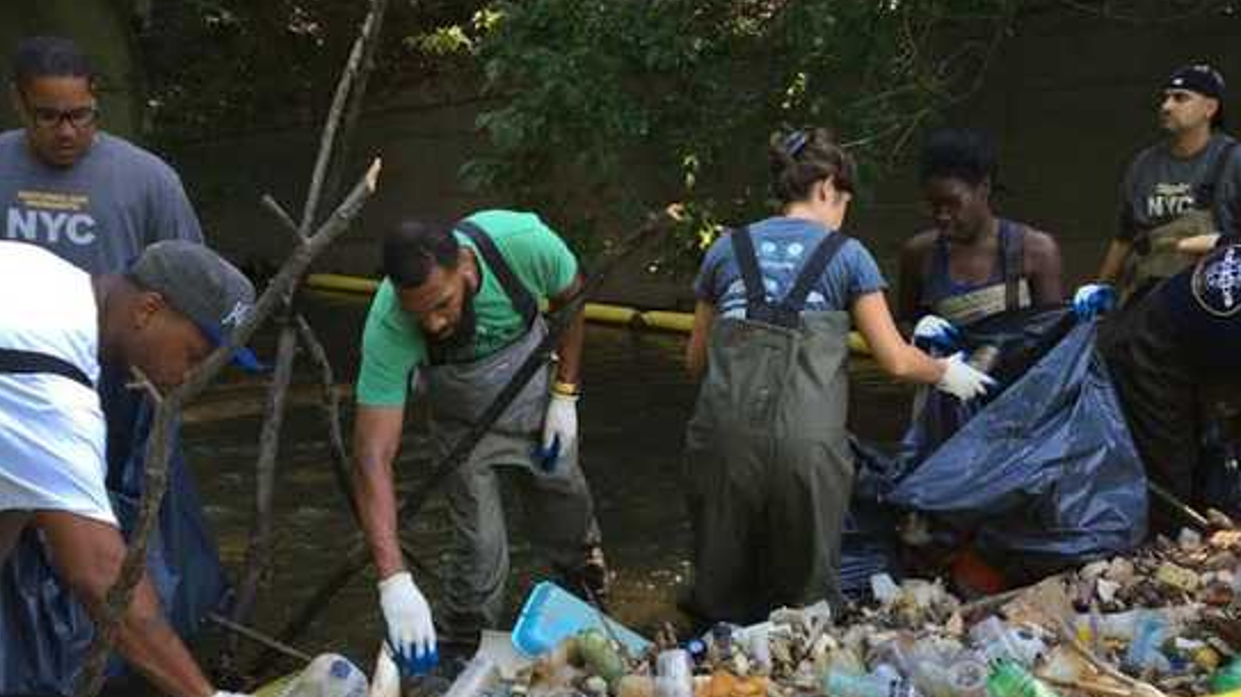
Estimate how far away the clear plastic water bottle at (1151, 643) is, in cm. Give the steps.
Edge pixels: (1148, 610), (1148, 675)
Actual size ≈ 15.8 cm
Size in the image = 675 - 610 = 65 px
Focal length ≈ 1610 px
Depth = focal length · actual size / size in the image = 1610 · 15.8 / 65 = 391.4 cm
